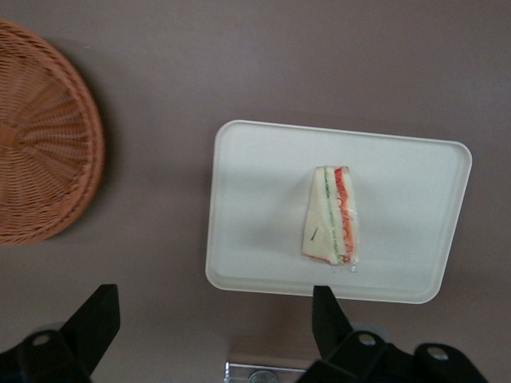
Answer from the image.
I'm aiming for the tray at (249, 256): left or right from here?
Right
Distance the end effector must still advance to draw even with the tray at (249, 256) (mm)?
339 mm
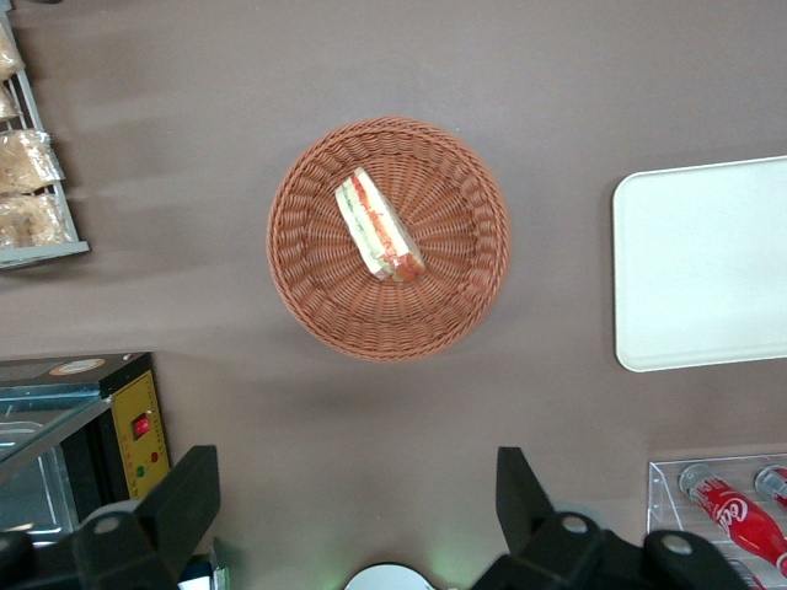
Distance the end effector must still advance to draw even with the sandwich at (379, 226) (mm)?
372 mm
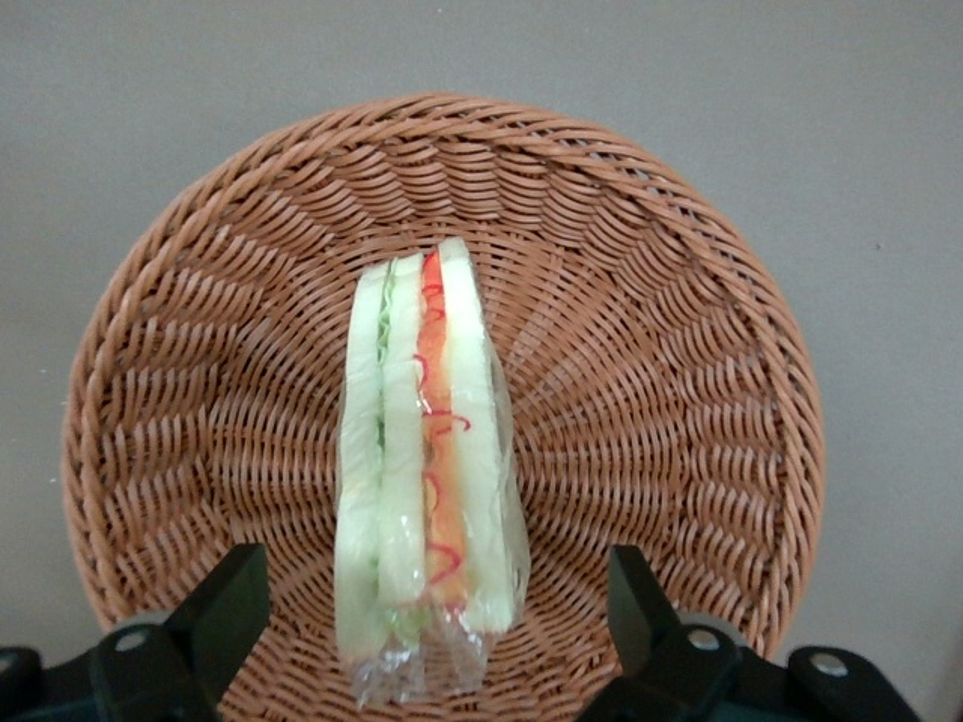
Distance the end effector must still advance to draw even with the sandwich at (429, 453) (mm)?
9 mm
